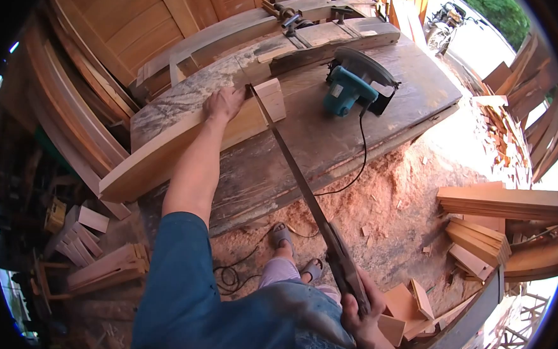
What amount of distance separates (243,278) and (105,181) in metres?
1.15

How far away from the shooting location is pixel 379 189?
1.28 m

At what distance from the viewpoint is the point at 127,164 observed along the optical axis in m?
0.46

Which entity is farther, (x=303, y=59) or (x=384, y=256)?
(x=384, y=256)

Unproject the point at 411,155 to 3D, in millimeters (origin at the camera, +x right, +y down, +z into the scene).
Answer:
(1103, -165, 1346)

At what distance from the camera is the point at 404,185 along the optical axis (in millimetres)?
1282

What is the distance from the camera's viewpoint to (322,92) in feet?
2.12

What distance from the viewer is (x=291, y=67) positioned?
65.3cm

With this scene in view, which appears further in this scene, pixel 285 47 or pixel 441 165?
pixel 441 165

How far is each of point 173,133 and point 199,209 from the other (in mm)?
301

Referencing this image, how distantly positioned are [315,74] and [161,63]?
119.1 cm

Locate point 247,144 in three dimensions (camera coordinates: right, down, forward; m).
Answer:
(-0.102, -0.098, 0.622)

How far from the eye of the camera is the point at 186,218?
231mm

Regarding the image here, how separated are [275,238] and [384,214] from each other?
32.30 inches

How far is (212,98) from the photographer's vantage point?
0.43m

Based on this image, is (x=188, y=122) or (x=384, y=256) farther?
(x=384, y=256)

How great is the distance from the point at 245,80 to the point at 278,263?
744 mm

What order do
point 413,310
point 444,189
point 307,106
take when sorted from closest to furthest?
point 307,106 → point 413,310 → point 444,189

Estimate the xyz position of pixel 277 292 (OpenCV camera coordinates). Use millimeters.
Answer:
(-3, 257, 371)

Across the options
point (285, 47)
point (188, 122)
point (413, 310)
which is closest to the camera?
point (188, 122)

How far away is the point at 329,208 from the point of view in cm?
128.6

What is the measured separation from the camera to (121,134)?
4.404ft

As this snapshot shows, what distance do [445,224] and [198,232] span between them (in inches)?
71.93
